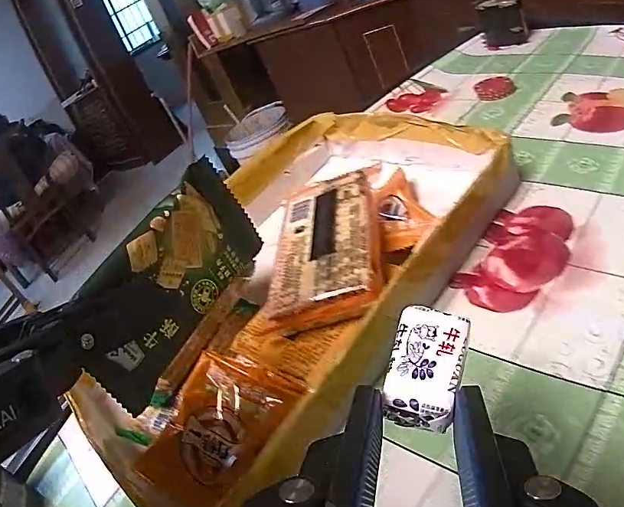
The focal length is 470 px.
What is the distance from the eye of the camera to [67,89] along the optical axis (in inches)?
162.94

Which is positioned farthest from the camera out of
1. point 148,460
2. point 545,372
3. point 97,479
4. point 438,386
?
point 97,479

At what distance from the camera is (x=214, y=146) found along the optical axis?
2.49 meters

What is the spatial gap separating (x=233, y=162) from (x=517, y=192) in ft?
7.44

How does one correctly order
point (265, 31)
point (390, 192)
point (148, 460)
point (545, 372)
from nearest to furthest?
point (545, 372) < point (148, 460) < point (390, 192) < point (265, 31)

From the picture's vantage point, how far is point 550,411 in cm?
16.6

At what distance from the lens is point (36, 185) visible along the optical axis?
106.07 inches

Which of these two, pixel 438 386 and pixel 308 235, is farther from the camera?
pixel 308 235

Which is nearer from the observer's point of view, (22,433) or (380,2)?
(22,433)

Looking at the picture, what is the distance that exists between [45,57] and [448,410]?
5130 millimetres

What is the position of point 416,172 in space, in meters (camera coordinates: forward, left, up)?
(0.338, -0.076, 0.060)

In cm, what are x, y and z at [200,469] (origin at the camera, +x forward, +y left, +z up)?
(20.2, 5.6, -9.9)

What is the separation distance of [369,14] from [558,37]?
3.236 ft

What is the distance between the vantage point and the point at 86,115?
3.89 meters

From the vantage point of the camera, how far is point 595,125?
0.993 ft

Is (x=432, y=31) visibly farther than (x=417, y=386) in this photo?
Yes

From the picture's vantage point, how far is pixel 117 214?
10.236 ft

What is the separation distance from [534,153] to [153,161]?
12.126 ft

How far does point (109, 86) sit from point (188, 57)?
1657mm

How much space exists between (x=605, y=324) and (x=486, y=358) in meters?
0.06

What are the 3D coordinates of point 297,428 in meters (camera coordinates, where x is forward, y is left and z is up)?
(0.185, 0.008, -0.071)

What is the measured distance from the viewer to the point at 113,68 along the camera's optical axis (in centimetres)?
324.3

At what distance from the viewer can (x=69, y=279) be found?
2.69 m
